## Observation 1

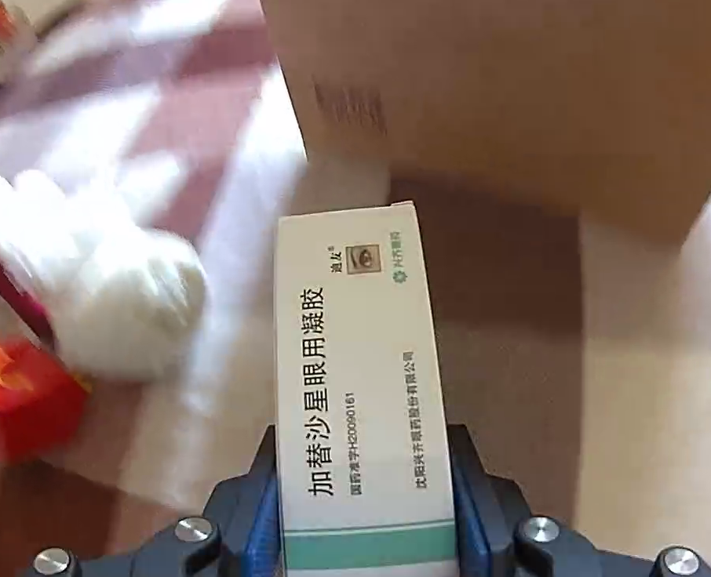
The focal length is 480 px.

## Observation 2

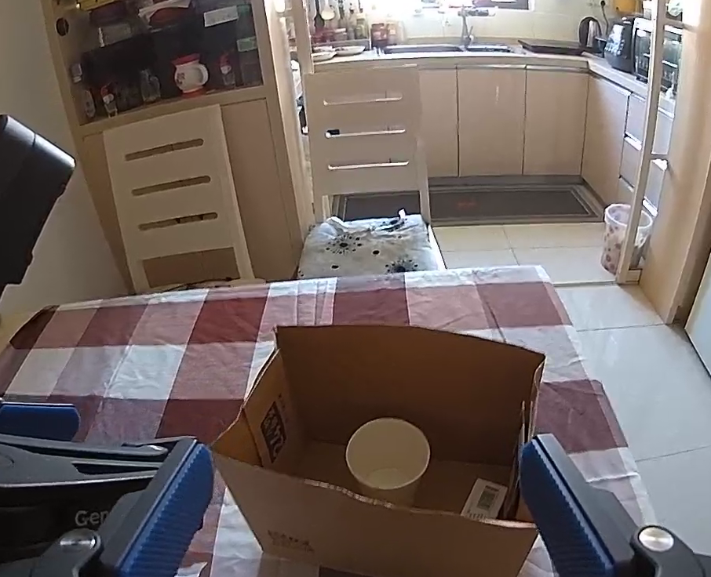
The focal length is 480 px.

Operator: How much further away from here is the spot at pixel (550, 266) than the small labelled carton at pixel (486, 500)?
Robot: 1598mm
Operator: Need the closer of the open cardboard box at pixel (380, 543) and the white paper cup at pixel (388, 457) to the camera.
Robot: The open cardboard box
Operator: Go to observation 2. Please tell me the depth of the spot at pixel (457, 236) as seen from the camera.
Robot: 2253mm
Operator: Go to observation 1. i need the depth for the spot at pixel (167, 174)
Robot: 309mm
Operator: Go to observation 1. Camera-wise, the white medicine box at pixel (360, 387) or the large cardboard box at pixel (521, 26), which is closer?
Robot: The white medicine box
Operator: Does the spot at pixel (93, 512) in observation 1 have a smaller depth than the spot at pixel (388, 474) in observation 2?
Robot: Yes
